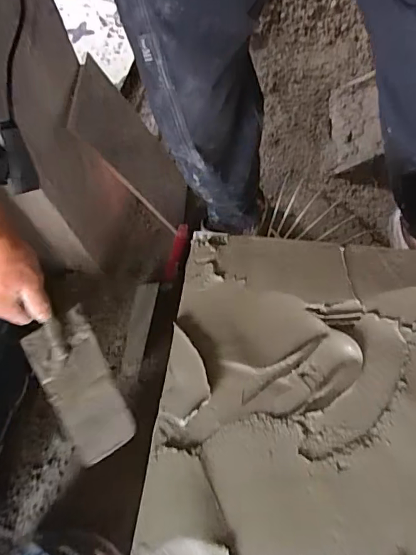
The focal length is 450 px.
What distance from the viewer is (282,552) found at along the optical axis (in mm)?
446

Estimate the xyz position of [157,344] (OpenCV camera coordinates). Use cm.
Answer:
(-9.9, 13.3, 89.1)

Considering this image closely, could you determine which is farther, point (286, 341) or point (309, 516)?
point (286, 341)

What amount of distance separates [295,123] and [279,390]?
823 mm

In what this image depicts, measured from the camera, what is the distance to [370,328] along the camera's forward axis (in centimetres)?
52.8

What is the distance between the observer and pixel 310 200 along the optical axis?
40.69 inches

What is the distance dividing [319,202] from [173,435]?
0.697m

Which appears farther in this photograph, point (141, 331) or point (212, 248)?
point (141, 331)

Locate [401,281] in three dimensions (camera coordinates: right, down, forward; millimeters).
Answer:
(237, 5, 543)

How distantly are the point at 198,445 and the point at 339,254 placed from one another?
0.963 feet

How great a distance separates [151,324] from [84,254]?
7.74 inches

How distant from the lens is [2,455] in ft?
2.676

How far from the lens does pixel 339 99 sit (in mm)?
1121

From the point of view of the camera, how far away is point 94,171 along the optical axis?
853 millimetres

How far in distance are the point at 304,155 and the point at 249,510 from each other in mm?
843

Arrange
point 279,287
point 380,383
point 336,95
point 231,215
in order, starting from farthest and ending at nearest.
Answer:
point 336,95 > point 231,215 > point 279,287 > point 380,383

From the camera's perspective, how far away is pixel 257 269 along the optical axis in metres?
0.581

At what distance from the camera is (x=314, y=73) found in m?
1.210

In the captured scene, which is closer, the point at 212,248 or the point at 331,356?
the point at 331,356

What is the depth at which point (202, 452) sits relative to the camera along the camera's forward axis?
1.615ft

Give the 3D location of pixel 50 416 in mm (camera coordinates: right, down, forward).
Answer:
(-306, 271, 883)

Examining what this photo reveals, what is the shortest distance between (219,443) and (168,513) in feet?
0.281

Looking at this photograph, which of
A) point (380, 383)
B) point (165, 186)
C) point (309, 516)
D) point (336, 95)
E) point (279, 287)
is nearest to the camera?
point (309, 516)
